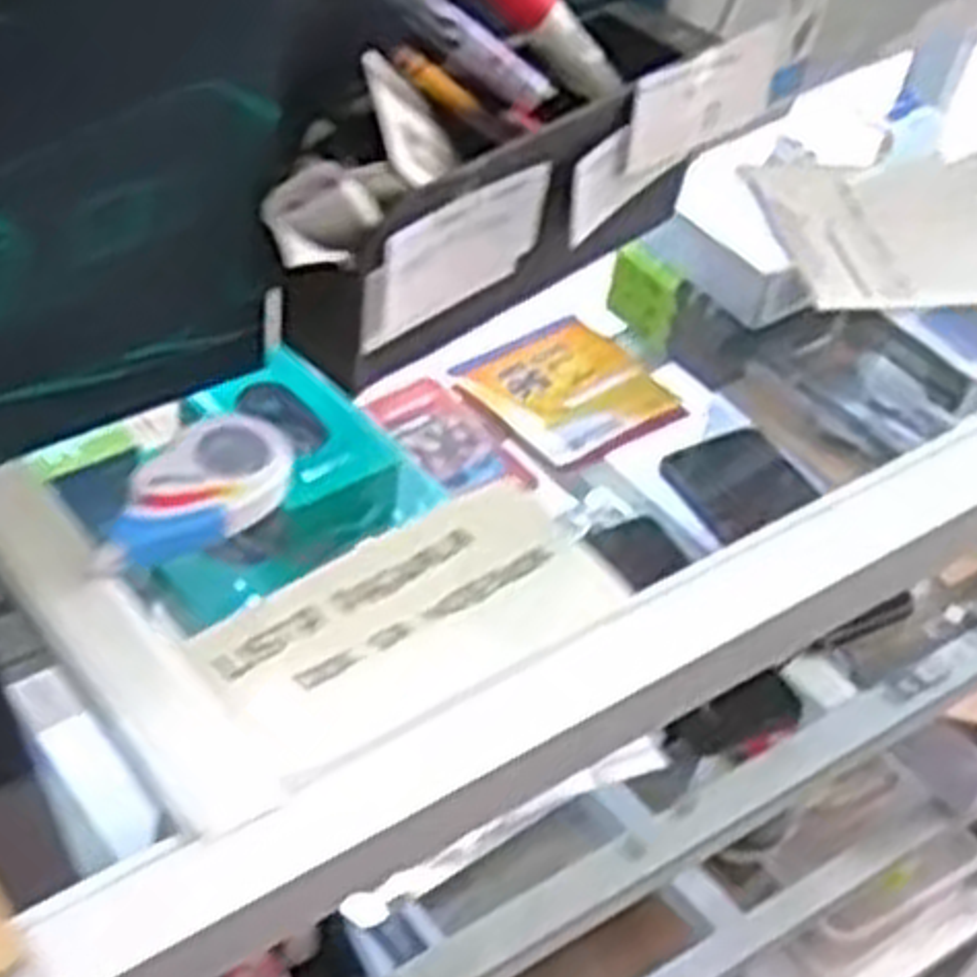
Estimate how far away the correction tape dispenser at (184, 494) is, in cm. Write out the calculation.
Edge pixels: (99, 548), (292, 483)
True span ≈ 7.8 cm
Span in the image = √((292 − 99)² + (548 − 483)²) = 204 px
Focal length ≈ 1510 px
Depth = focal length × true span / span in the image = 1510 × 7.8 / 204 = 57.7 cm
